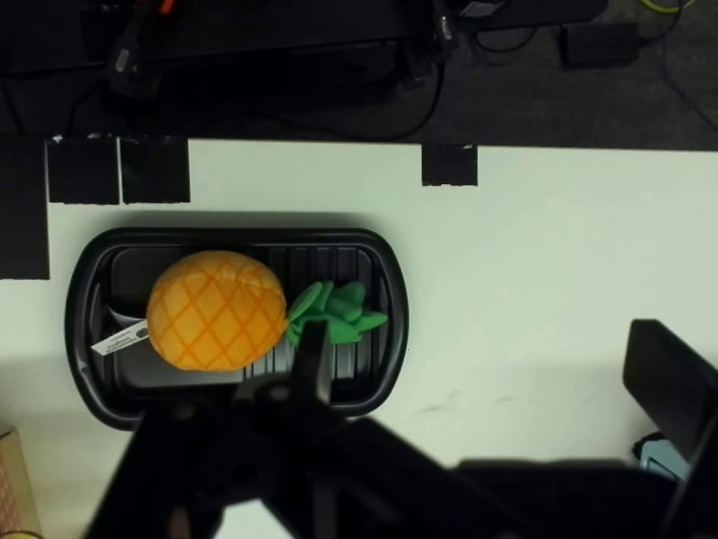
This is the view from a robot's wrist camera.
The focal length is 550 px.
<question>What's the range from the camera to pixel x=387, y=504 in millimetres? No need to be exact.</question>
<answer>About 79 mm.</answer>
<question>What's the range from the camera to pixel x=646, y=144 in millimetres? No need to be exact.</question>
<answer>About 1267 mm.</answer>
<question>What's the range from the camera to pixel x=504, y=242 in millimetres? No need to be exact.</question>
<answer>About 483 mm.</answer>
